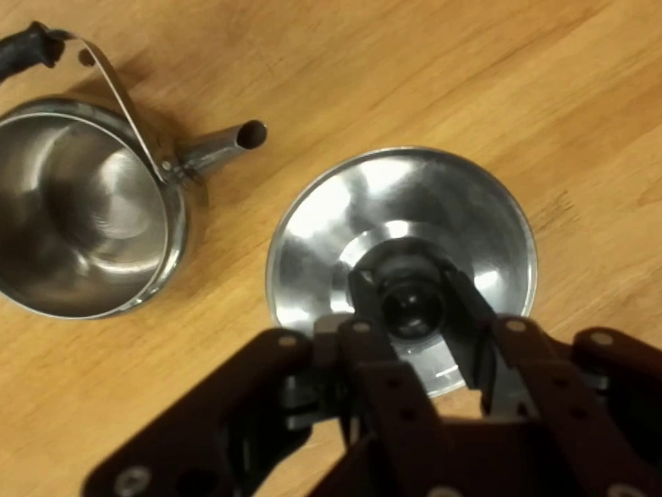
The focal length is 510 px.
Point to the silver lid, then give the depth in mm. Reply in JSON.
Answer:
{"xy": [309, 262], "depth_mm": 179}

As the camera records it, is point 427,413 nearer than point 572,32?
Yes

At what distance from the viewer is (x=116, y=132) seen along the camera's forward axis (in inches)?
8.88

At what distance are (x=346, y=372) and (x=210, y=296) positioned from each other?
9.07 inches

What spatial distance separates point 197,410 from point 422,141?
0.793 ft

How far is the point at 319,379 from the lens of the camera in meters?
0.12

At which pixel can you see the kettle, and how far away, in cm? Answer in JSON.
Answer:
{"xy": [6, 208], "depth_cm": 26.3}

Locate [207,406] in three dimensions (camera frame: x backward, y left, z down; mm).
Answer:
(-95, 23, 30)

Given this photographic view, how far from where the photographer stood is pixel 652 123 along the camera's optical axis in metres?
0.30

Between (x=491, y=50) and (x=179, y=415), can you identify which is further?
(x=491, y=50)

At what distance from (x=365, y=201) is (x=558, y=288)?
213 millimetres

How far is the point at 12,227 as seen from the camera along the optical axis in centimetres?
26.5

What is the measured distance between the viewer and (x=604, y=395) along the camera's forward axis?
116mm

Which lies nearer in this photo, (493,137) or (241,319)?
(493,137)

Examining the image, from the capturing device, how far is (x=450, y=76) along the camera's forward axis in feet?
0.96

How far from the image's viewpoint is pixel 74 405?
1.115 ft

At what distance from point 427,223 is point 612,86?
0.20 meters

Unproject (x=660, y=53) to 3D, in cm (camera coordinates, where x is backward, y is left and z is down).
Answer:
(-29.5, -19.0, -11.2)

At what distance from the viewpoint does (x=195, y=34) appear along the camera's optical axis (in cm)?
28.0
